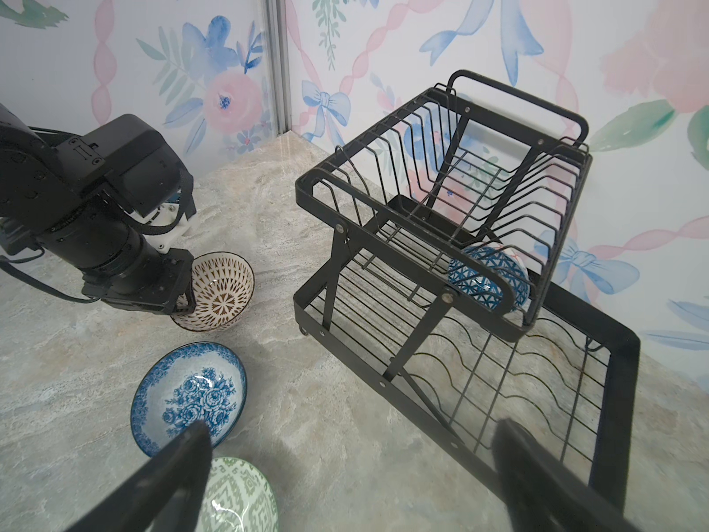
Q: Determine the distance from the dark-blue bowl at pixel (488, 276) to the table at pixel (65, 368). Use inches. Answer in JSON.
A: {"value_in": 20}
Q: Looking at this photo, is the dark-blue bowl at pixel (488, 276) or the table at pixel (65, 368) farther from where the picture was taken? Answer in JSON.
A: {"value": "table"}
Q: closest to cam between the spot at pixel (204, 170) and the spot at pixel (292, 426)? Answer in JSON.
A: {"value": "spot at pixel (292, 426)"}
